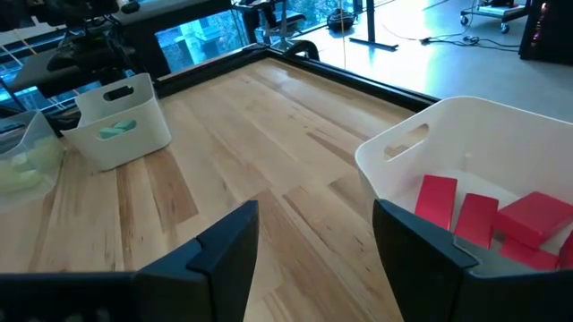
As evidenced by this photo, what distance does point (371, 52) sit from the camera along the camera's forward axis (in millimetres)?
3107

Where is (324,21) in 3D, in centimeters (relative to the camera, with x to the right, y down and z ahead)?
(43.5, -187.2, 389.2)

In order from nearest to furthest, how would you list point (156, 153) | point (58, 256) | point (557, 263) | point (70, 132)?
point (557, 263) < point (58, 256) < point (70, 132) < point (156, 153)

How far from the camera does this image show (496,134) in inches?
10.09

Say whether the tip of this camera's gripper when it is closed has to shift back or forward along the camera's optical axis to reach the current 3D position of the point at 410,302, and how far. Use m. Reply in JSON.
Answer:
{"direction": "back", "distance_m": 0.030}

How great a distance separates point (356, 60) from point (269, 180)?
293.0cm

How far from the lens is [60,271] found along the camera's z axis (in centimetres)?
30.8

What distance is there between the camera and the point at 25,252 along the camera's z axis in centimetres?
34.3

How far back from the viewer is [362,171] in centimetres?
22.2

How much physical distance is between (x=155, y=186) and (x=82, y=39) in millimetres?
392

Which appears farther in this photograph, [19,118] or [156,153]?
[19,118]

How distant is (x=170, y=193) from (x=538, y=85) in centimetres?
248.8

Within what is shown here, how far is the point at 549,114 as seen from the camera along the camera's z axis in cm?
170.0

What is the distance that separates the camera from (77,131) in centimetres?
40.9

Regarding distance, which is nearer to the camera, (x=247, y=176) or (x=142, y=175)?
(x=247, y=176)

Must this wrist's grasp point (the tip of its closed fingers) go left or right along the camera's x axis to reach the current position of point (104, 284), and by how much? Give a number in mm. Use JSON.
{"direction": "left", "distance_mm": 34}

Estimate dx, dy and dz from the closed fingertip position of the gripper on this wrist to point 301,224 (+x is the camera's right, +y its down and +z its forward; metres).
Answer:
(-0.001, 0.046, 0.187)

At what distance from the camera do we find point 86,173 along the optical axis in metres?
0.47

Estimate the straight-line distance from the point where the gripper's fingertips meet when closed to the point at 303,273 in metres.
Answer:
0.16

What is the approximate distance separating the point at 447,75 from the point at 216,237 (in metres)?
2.70

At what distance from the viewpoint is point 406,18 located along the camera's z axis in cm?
376.9

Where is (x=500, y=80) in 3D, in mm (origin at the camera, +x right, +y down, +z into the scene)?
(1531, -588, 2111)

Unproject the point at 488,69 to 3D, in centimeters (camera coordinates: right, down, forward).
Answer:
(155.6, -72.8, 228.4)

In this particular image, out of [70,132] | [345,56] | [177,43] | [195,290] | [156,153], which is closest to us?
[195,290]

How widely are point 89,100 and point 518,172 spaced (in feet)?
2.22

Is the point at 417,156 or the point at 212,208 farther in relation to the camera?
the point at 212,208

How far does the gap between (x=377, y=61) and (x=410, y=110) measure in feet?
8.83
